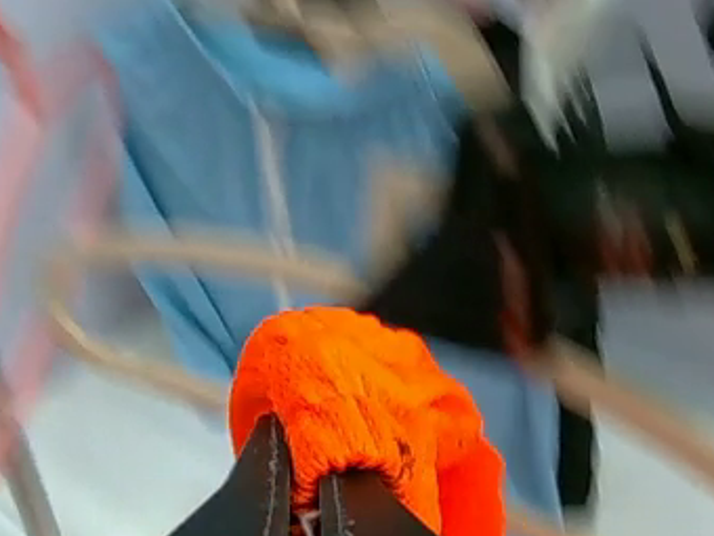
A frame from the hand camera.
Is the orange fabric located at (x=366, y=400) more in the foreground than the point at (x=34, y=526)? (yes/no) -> Yes
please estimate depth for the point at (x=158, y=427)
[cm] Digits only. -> 83.2
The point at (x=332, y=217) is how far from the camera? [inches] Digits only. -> 25.9
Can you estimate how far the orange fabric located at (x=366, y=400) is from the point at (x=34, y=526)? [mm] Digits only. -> 562
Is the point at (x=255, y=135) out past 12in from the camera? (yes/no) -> Yes
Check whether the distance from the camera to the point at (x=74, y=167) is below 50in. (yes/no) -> Yes
